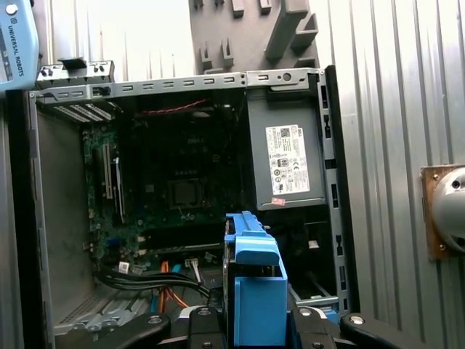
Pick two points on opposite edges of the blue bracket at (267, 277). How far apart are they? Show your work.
Real size: about 2.0 cm
Endpoints: (235, 281), (286, 276)
Apparent size = sqrt((286 - 235)^2 + (281 - 276)^2) = 51 px
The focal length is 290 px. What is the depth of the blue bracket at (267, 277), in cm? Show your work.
Distance = focal length * real size / apparent size = 290 * 2.0 / 51 = 11.4 cm
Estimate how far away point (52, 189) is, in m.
0.36
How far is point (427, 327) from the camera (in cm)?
49.0
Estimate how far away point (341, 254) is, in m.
0.32
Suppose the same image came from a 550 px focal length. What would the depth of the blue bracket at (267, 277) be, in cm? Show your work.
Distance = focal length * real size / apparent size = 550 * 2.0 / 51 = 21.6 cm
